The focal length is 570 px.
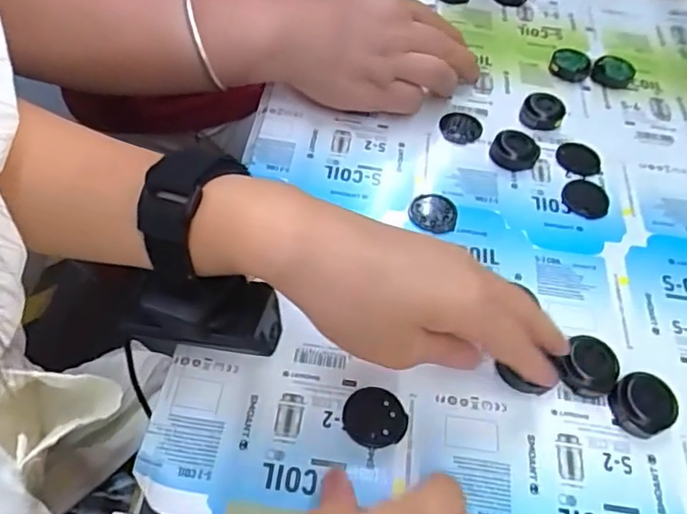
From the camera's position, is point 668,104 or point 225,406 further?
point 668,104

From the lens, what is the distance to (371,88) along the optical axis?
0.377m

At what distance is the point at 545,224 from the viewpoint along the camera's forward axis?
1.185ft

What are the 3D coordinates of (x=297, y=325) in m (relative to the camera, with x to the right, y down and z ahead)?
(-0.024, 0.035, 0.296)

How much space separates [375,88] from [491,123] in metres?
0.093

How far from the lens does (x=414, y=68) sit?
1.219 feet

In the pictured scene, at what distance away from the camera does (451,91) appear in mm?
413

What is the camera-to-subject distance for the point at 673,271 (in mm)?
344

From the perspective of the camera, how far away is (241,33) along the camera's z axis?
1.225ft

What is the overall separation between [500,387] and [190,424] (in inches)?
6.04

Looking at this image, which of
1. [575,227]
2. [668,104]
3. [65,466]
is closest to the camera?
[65,466]

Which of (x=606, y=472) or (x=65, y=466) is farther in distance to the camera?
(x=65, y=466)

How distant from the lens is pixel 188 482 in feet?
0.831

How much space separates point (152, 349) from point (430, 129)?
0.262 metres

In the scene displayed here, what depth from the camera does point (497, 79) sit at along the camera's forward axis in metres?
0.440

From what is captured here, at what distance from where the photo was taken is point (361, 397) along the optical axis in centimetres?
28.2

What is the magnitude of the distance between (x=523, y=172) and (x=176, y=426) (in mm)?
266

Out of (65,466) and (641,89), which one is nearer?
(65,466)

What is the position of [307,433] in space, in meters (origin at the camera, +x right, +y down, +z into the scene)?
(-0.017, 0.084, 0.270)

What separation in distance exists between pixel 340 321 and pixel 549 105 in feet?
0.906

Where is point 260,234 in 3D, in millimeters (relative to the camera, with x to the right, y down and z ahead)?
(-31, -9, 214)

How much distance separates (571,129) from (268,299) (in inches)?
10.47

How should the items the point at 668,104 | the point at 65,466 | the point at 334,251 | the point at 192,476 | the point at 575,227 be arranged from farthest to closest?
the point at 668,104 → the point at 575,227 → the point at 65,466 → the point at 192,476 → the point at 334,251
